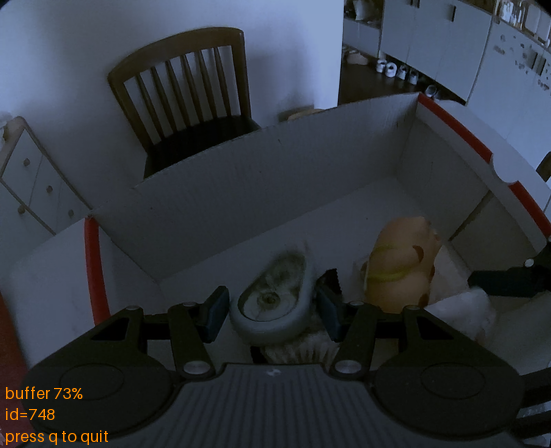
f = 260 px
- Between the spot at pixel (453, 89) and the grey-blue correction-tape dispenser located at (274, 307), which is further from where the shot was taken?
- The spot at pixel (453, 89) sits farther back.
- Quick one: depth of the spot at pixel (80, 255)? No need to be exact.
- Maybe 239 mm.
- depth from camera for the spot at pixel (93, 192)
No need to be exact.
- That's 882 mm.
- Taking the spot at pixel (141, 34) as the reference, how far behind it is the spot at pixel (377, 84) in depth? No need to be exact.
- Looks like 1260 mm.
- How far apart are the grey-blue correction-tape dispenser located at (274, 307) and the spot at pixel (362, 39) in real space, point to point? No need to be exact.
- roughly 2782 mm
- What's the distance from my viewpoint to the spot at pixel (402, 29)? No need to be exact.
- That's 1465 mm.
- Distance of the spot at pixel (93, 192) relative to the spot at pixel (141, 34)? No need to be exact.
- roughly 656 mm
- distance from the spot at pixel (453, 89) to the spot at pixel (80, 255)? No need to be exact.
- Roughly 2321 mm in a straight line.
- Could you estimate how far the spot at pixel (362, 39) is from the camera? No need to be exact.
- I'd estimate 1939 mm.
